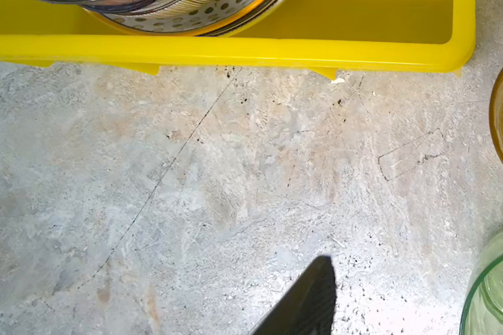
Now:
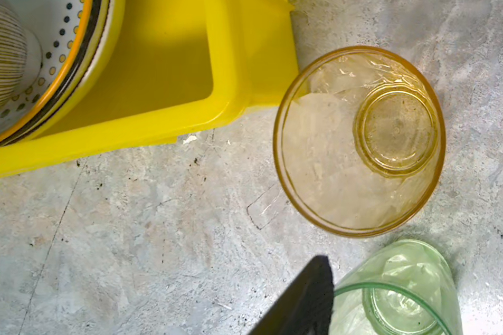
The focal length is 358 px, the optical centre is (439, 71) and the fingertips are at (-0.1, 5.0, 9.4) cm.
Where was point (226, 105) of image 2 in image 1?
[459, 55]
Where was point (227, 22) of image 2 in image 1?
out of view
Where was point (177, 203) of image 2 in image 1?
[313, 136]
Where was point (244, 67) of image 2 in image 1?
[477, 27]
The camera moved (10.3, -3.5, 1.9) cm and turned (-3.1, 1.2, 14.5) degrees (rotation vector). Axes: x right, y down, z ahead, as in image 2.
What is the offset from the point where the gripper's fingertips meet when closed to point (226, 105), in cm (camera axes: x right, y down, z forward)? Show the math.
In image 1: (459, 55)
Lens distortion: small
With the camera's turn undone = (459, 55) rotated by (3.1, -1.2, -14.5) degrees = (445, 32)
Disparity in x = 445 - 226 = 219 px
Pixels from centre = 445 - 439 = 6 px
Depth = (focal length · move right - pixels from centre · move ahead) / disparity = (358 · 10.3 - 6 · 1.9) / 219 = (3687.4 - 11.4) / 219 = 3676 / 219 = 16.8 cm
Right of the camera = (x - centre x) · depth / focal length = (226 - 439) · 16.8 / 358 = -10.0 cm
Down from the camera = (y - centre y) · depth / focal length = (105 - 71) · 16.8 / 358 = 1.6 cm
Offset = (right, down, depth) - fingertips = (-10.0, 1.6, 16.8) - (-0.1, 5.0, 9.4) = (-9.9, -3.4, 7.4) cm
If I closed now, would that point be between the fingertips? no
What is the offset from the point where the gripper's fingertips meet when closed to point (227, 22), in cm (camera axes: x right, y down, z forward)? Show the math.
In image 1: out of view, so can't triangulate
Depth ≈ 17.0 cm
Right of the camera = (x - centre x) · depth / focal length = (227 - 439) · 17.0 / 358 = -10.1 cm
Down from the camera = (y - centre y) · depth / focal length = (22 - 71) · 17.0 / 358 = -2.3 cm
Offset = (right, down, depth) - fingertips = (-10.1, -2.3, 17.0) - (-0.1, 5.0, 9.4) = (-10.0, -7.3, 7.6) cm
If I closed now, would that point be between the fingertips? no
